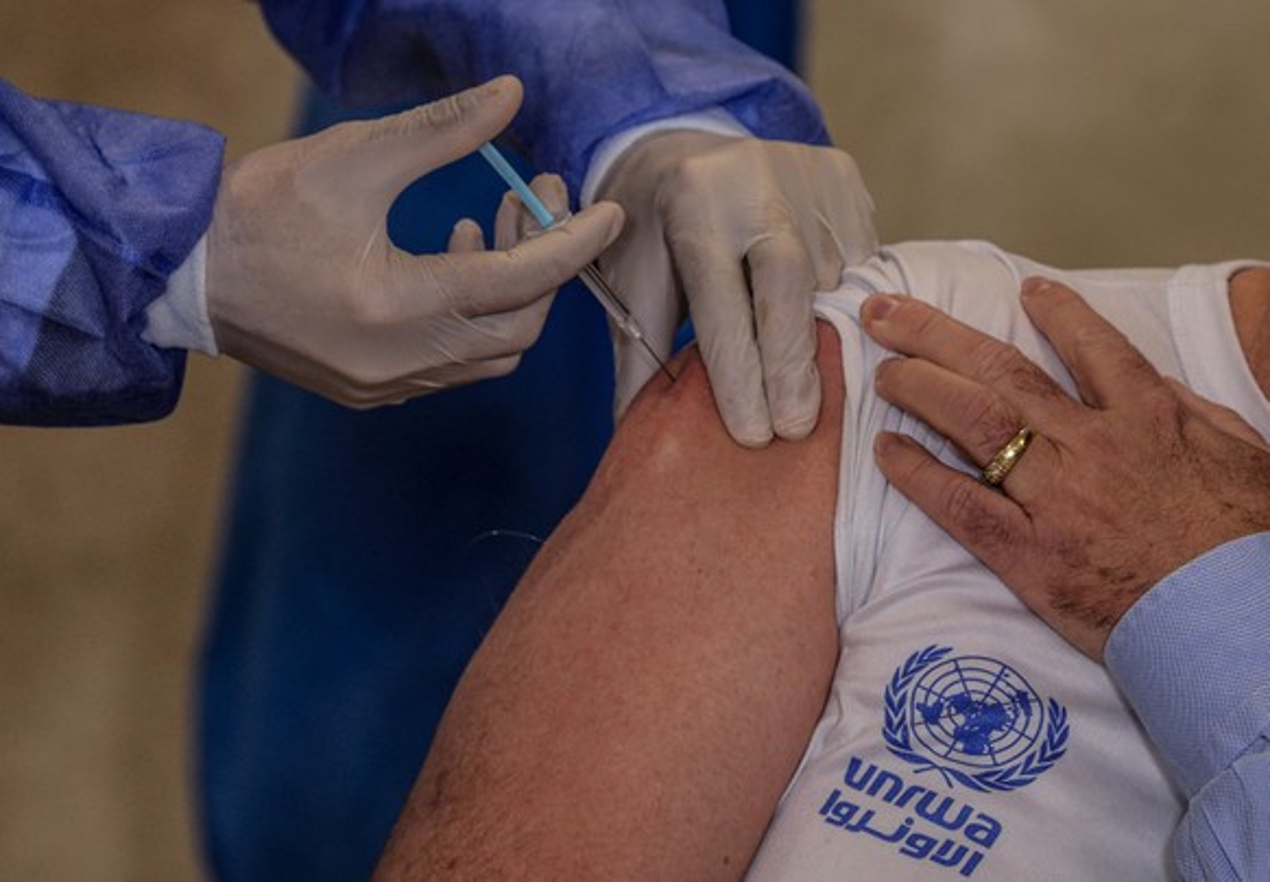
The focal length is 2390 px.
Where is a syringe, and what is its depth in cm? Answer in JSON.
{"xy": [588, 271], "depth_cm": 95.0}
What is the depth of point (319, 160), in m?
0.911
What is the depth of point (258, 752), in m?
0.999
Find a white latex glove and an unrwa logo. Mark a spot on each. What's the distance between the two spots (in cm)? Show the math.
White latex glove: at (369, 287), depth ≈ 92.7 cm
Unrwa logo: at (972, 721), depth ≈ 84.0 cm
Difference in the image plane ≈ 27.2 cm
Depth difference = 92.7 − 84.0 = 8.7 cm
Total distance = √(difference in the image plane² + depth difference²) = √(27.2² + 8.7²) = 28.6 cm
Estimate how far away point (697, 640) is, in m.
0.858
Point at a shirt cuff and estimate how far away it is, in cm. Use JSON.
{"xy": [647, 129], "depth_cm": 104.5}
